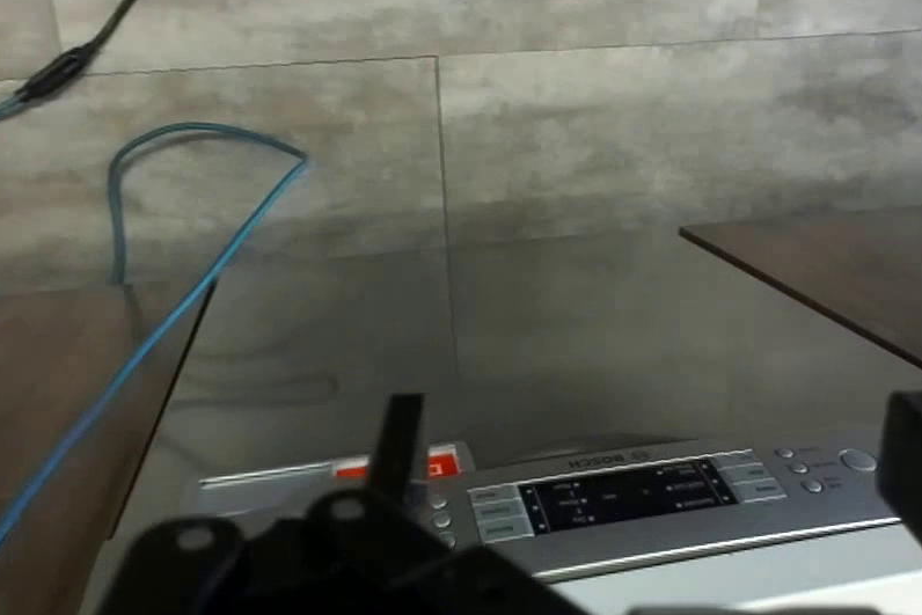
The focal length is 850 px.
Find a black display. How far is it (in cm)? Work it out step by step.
Position in the image: (579, 502)
Endpoints: (526, 510), (721, 479)
Apparent span = √((721 − 526)² + (510 − 479)²) = 197 px
True span ≈ 12.0 cm
Distance from the camera = focal length × true span ÷ apparent span = 850 × 12.0 ÷ 197 = 51.8 cm
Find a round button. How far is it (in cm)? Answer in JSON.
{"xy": [857, 461], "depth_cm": 52.3}
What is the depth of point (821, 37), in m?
1.207
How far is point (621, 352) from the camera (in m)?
0.747
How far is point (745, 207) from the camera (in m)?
1.272
